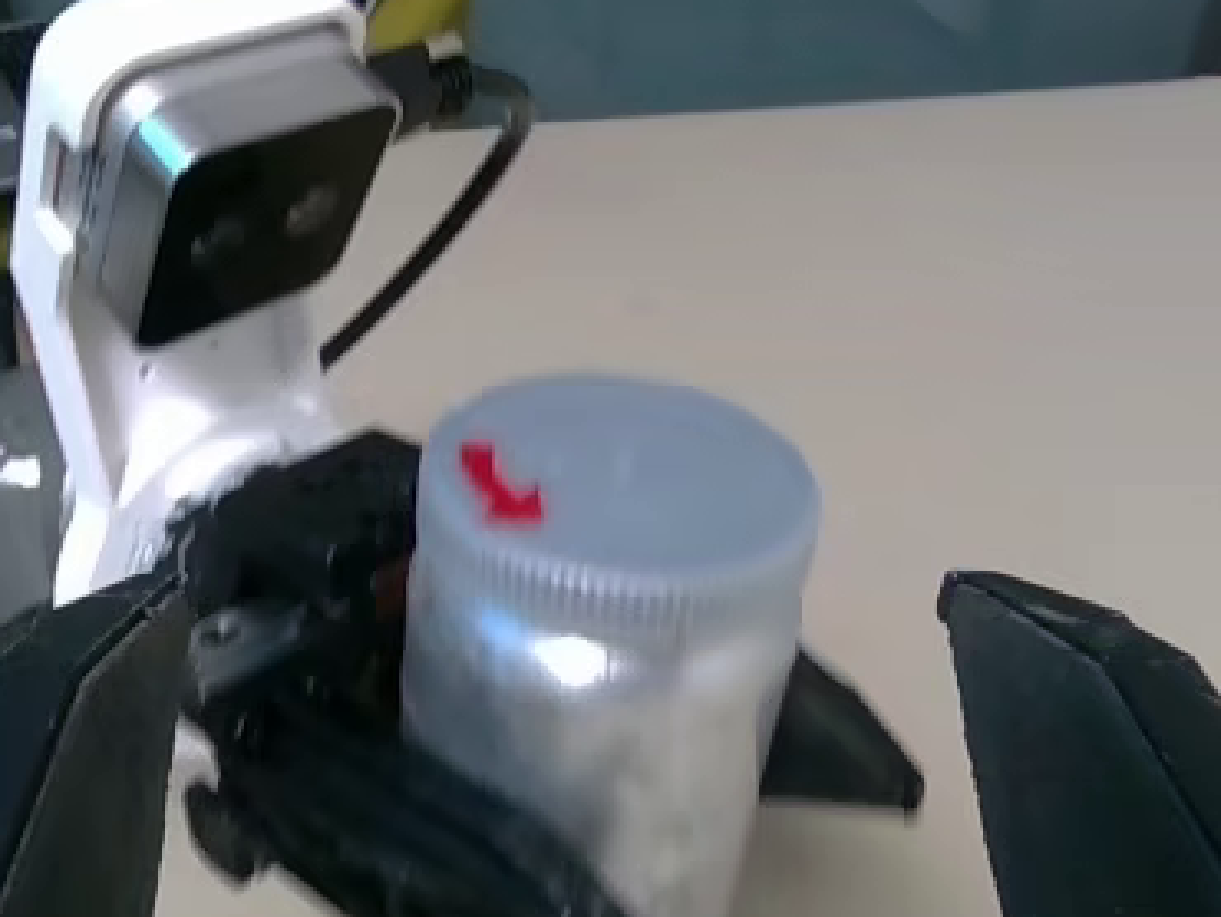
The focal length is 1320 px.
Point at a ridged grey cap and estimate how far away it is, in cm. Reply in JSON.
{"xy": [618, 509], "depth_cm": 17.5}
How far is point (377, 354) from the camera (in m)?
0.563
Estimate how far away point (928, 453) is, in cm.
46.5
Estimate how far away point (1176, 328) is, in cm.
52.9
